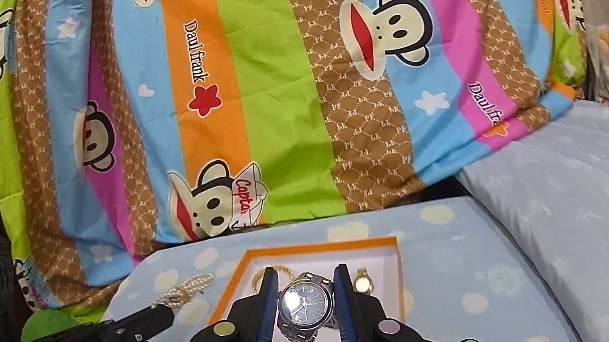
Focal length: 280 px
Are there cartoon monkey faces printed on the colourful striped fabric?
Yes, the striped fabric has cartoon monkey faces on it.
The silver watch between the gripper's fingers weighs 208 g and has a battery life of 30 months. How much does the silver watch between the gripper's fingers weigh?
The silver watch weighs 208 g.
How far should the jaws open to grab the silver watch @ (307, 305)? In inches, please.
1.0 inches.
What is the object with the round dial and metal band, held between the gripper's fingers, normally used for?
Telling the time
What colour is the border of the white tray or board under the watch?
Orange
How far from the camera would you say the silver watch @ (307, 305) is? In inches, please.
4.5 inches.
